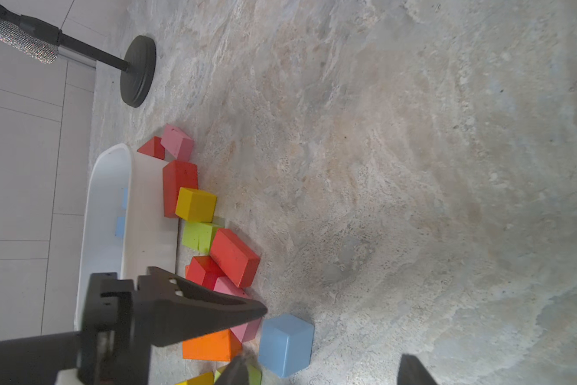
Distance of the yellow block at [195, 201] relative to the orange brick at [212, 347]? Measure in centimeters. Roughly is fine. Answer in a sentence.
The estimated distance from the yellow block at [195, 201] to the orange brick at [212, 347] is 14 cm.
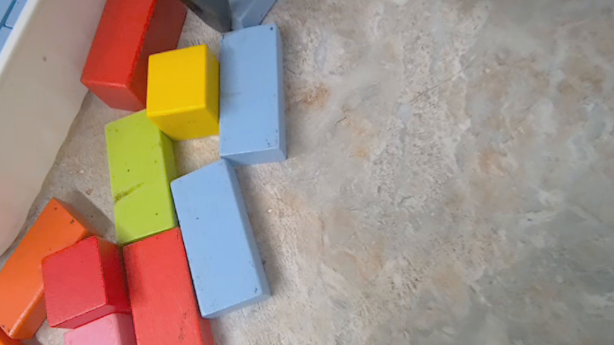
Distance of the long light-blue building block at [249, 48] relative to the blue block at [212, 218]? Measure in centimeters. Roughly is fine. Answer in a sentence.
The estimated distance from the long light-blue building block at [249, 48] to the blue block at [212, 218] is 8 cm.
